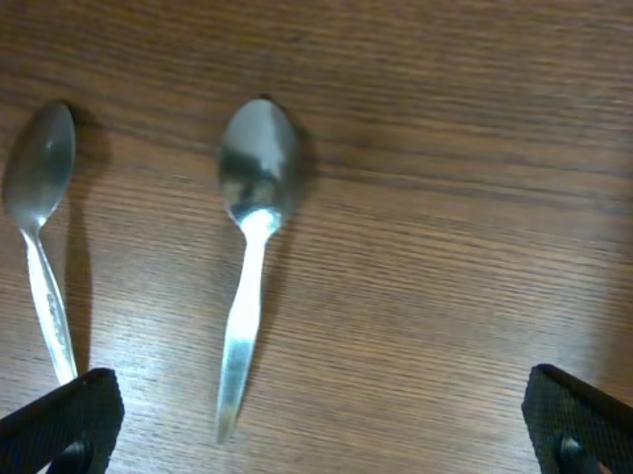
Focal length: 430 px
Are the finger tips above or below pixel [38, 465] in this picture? Above.
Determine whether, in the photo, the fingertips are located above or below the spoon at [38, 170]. Below.
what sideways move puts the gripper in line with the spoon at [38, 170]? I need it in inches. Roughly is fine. Left 4in.
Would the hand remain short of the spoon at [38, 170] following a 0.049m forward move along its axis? Yes.
